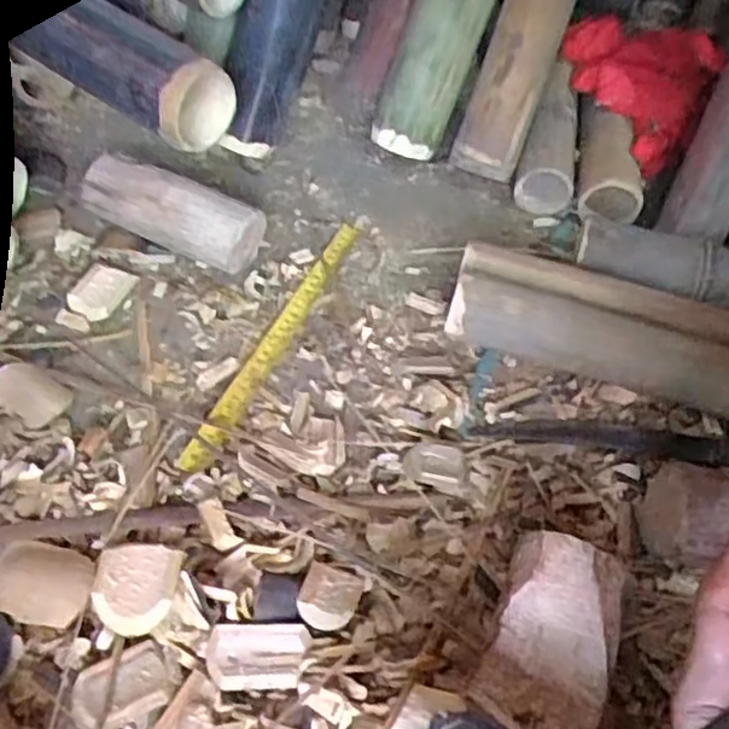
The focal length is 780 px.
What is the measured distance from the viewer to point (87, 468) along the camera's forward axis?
0.518 m

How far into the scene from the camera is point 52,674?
0.439 meters

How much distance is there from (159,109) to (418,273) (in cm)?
27.2

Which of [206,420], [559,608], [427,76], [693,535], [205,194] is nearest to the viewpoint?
[559,608]

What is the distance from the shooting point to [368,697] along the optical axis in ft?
1.433

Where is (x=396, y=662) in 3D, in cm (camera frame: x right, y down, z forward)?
(1.8, 17.2, 45.1)

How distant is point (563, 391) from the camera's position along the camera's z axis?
2.005ft

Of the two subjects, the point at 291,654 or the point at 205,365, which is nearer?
the point at 291,654

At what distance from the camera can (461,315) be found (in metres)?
0.592

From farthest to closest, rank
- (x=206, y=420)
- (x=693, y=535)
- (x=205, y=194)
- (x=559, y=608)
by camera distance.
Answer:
(x=205, y=194), (x=206, y=420), (x=693, y=535), (x=559, y=608)

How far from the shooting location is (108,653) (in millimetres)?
448

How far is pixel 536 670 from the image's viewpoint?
16.28 inches

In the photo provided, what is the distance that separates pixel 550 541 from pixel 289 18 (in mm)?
515

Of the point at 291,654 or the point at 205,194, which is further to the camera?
the point at 205,194

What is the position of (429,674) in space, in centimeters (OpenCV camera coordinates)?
(3.7, 17.8, 45.0)

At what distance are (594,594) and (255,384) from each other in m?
0.287

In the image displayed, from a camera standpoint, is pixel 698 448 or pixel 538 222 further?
pixel 538 222

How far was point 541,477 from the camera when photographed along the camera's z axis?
1.846 ft

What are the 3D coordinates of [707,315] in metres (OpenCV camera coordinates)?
(0.269, -0.038, 0.612)

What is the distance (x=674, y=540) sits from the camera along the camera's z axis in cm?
48.1

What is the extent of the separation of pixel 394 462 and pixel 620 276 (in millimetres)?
248

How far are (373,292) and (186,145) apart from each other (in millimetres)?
209

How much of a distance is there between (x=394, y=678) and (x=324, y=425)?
7.40 inches
